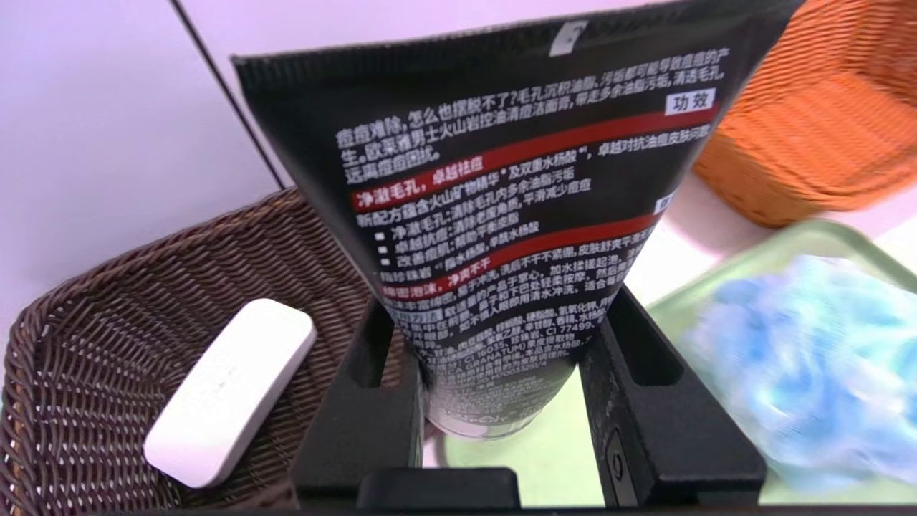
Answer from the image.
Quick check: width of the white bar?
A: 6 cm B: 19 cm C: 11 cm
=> A: 6 cm
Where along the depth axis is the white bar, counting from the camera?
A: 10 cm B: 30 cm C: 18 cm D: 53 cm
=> B: 30 cm
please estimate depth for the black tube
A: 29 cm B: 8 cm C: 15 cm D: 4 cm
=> B: 8 cm
